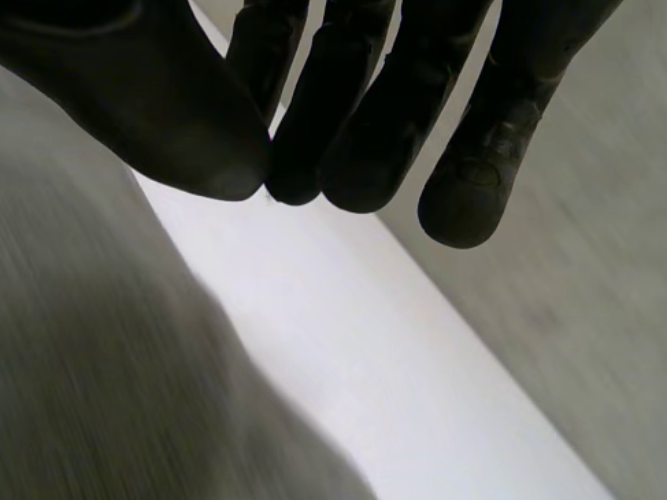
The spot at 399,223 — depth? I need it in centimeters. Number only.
69.6
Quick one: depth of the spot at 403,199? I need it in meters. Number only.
0.692
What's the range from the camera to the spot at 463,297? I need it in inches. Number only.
26.1
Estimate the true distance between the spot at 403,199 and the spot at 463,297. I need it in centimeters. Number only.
14.2
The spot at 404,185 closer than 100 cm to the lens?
yes
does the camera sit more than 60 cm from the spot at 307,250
no
